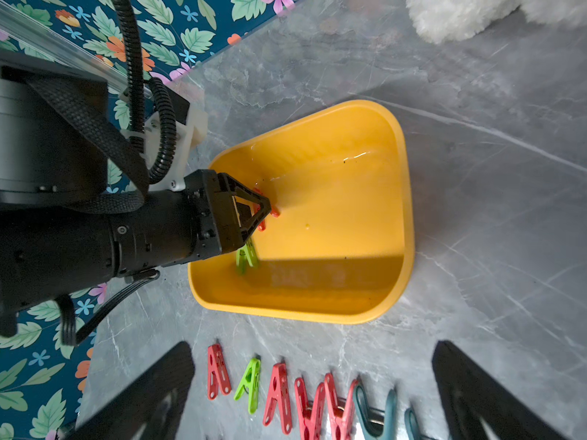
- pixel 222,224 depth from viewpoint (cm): 18.4
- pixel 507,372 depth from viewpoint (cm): 16.4
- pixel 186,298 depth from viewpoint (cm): 39.1
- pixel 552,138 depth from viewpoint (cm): 17.1
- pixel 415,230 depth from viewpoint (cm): 21.6
